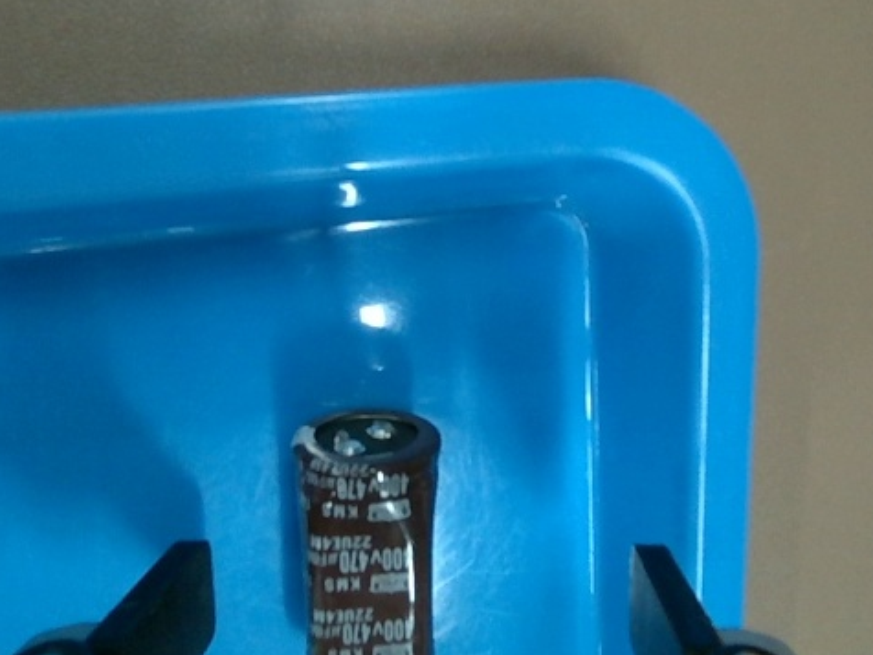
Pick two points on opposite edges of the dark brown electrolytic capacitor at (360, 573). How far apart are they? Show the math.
Actual size ~ 2.4 cm
Endpoints: (307, 573), (431, 573)
Apparent size = 431 - 307 = 124 px
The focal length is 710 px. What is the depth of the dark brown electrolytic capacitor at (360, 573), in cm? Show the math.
Distance = focal length * actual size / apparent size = 710 * 2.4 / 124 = 13.7 cm
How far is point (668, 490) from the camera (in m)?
0.16
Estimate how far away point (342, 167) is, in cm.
11.7
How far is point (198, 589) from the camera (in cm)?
14.3
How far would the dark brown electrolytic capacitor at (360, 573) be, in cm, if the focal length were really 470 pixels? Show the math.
Distance = focal length * actual size / apparent size = 470 * 2.4 / 124 = 9.1 cm
